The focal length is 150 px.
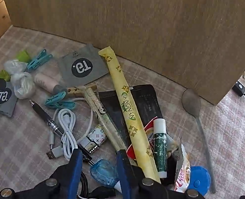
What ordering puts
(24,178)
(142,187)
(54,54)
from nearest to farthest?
(142,187) → (24,178) → (54,54)

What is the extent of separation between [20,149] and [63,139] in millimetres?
87

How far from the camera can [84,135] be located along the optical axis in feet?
0.60

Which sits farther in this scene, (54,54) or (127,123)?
(54,54)

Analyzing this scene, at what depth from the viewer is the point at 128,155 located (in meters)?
0.16

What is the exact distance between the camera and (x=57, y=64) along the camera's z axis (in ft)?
0.82

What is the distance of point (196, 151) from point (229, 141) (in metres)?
0.07

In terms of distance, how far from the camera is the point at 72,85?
23.0cm

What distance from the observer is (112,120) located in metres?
0.18

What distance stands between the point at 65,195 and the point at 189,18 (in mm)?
199

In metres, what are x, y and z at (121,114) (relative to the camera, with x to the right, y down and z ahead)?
(-0.001, 0.019, 0.190)

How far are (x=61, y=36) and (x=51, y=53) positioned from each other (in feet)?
0.15

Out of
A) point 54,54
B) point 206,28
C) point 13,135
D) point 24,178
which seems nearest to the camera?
point 206,28

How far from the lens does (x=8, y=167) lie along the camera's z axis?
172 millimetres

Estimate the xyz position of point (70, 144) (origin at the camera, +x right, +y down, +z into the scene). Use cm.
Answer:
(-6.3, 5.5, 17.3)

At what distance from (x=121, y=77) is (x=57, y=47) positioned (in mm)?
158

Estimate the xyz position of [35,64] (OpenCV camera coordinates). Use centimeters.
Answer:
(-15.7, -6.9, 24.4)

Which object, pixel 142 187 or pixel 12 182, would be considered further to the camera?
pixel 12 182

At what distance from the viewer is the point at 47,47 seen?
272 mm

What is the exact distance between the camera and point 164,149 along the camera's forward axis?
15.5cm

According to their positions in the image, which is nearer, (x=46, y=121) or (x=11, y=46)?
(x=46, y=121)

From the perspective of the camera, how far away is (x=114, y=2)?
0.582ft

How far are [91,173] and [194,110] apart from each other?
0.539 feet
